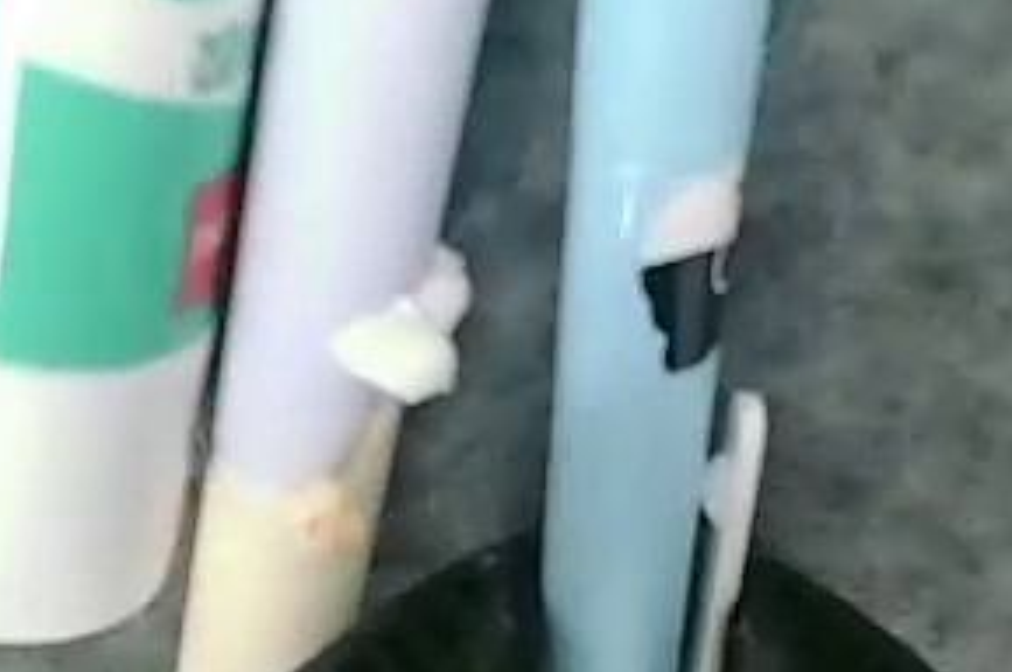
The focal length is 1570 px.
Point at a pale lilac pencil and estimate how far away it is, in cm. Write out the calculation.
Pixel: (390, 1)
Edge pixels: (261, 121), (458, 153)
Size in the image = √((458 − 261)² + (153 − 121)²) = 200 px
Real size ≈ 1.3 cm
Distance from the camera = focal length × real size / size in the image = 1570 × 1.3 / 200 = 10.2 cm
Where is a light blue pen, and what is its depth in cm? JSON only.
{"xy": [670, 36], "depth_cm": 10.1}
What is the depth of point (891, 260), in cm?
11.5
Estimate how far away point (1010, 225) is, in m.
0.113
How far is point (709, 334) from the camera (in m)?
0.113
